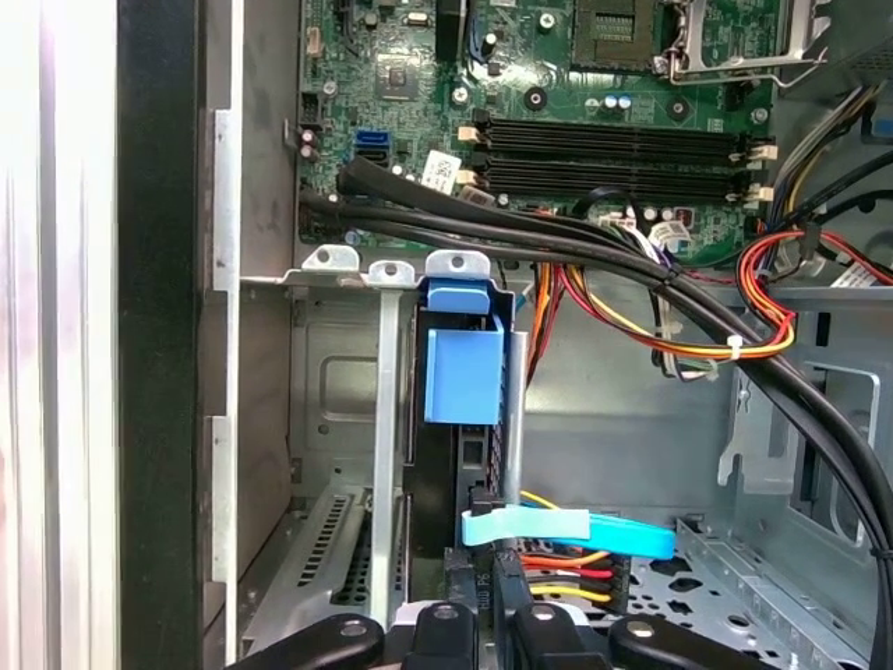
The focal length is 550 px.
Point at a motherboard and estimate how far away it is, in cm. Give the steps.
Position in the image: (540, 101)
Edges: (302, 60), (764, 147)
Size in pixels = √((764 − 302)² + (147 − 60)²) = 470 px
Actual size ≈ 23.6 cm
Distance from the camera = focal length × actual size / size in pixels = 550 × 23.6 / 470 = 27.6 cm
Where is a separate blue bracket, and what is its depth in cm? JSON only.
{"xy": [606, 533], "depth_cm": 15.6}
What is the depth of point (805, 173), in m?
0.285
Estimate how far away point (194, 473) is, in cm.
13.7
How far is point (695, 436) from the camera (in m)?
0.319
